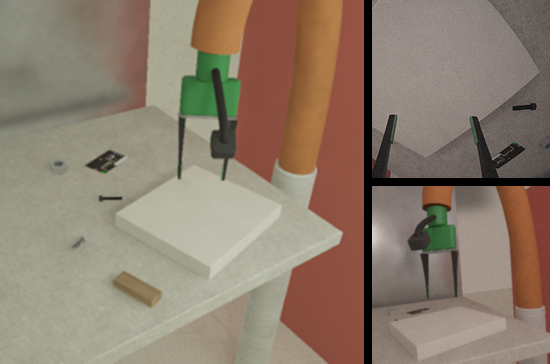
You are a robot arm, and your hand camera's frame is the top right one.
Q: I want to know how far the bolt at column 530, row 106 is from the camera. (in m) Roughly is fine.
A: 0.29m
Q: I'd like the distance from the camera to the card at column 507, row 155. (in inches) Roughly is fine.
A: 14in
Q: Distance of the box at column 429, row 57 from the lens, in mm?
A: 191mm
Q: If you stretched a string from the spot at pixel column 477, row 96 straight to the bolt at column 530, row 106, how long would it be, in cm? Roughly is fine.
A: 12cm
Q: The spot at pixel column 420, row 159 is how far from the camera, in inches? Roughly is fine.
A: 13in
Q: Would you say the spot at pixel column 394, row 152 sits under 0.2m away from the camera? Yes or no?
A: no
